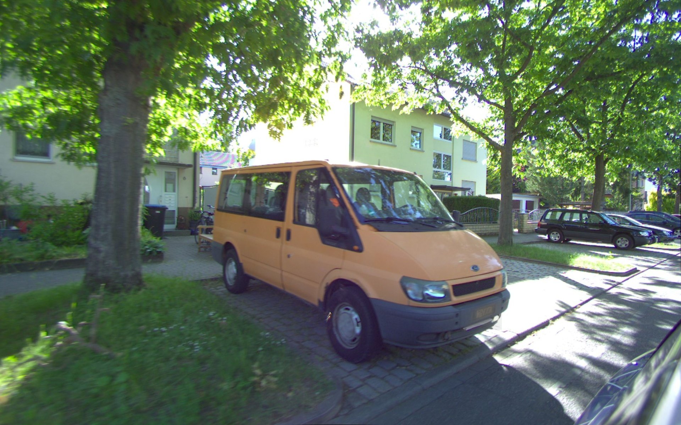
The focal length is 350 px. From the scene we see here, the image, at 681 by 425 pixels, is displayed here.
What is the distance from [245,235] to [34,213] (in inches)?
215

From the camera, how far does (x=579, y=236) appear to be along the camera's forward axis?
15810mm

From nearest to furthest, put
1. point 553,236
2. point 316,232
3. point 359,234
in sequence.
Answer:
point 359,234 → point 316,232 → point 553,236

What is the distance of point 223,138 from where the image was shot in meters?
6.38

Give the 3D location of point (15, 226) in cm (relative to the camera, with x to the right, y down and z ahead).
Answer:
(-789, 43, 866)

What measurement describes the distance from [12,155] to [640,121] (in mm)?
23414

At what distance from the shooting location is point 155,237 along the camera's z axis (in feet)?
30.0

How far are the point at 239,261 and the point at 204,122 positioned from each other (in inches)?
101

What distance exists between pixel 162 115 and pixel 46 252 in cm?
340

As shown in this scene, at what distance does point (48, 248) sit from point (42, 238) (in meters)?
0.33

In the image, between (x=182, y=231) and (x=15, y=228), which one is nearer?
(x=15, y=228)

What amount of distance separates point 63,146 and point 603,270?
11941 mm

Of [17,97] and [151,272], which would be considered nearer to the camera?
[17,97]

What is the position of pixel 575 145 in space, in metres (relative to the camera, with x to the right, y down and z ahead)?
(11.29, -2.85, 16.62)

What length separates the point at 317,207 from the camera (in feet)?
13.0

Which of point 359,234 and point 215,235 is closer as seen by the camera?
point 359,234

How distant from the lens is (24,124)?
514 centimetres

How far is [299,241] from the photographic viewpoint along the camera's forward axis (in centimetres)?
416

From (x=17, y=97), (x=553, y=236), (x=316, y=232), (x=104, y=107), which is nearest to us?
(x=316, y=232)

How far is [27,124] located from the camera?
5.18 metres

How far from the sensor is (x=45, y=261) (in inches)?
251

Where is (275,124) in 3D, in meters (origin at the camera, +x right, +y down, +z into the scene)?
(-1.07, -1.43, 6.25)

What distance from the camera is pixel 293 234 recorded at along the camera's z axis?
169 inches
